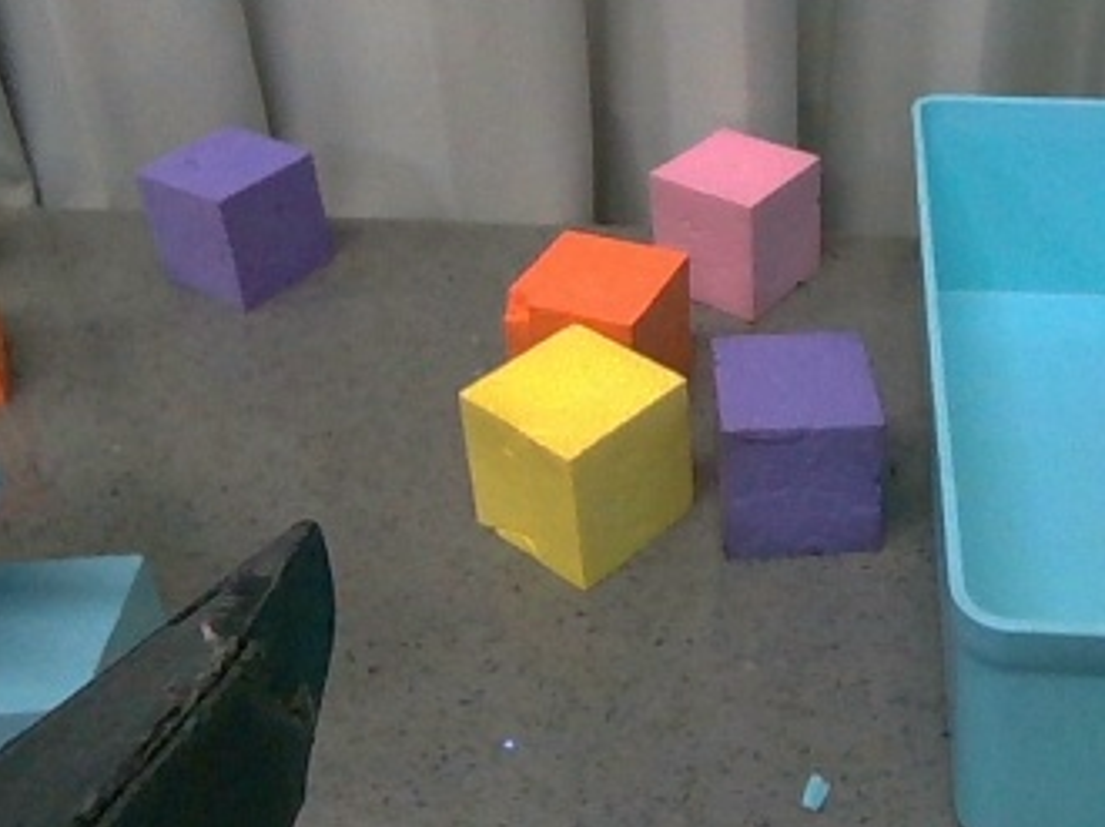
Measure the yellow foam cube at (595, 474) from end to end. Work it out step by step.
True size ≈ 8.2 cm
Opposite edges: (525, 356), (640, 548)
Size in pixels = sqrt((640 - 525)^2 + (548 - 356)^2) = 224 px
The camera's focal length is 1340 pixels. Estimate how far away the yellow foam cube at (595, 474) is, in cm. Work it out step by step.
Distance from the camera = focal length * true size / size in pixels = 1340 * 8.2 / 224 = 49.1 cm
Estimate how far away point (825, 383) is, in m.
0.481
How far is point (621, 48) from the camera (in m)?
0.702
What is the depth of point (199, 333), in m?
0.630
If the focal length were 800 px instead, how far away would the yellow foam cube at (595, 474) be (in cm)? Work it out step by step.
Distance from the camera = focal length * true size / size in pixels = 800 * 8.2 / 224 = 29.3 cm
